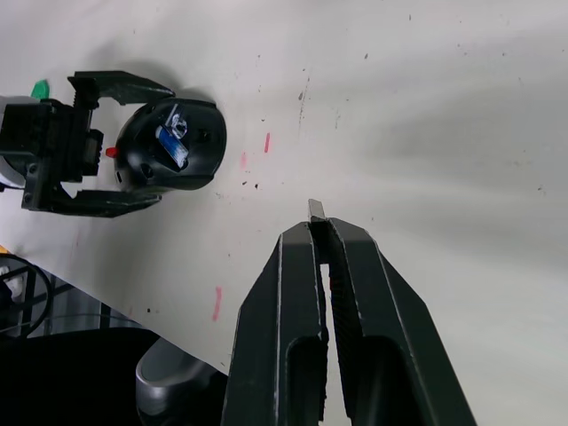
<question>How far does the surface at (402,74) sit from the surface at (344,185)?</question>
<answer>6 centimeters</answer>
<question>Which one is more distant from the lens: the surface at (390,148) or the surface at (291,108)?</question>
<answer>the surface at (291,108)</answer>
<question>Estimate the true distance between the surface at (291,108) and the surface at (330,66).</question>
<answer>3 centimeters</answer>
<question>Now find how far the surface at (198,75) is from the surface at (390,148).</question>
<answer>15 centimeters</answer>
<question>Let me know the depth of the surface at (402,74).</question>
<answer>16 centimeters</answer>
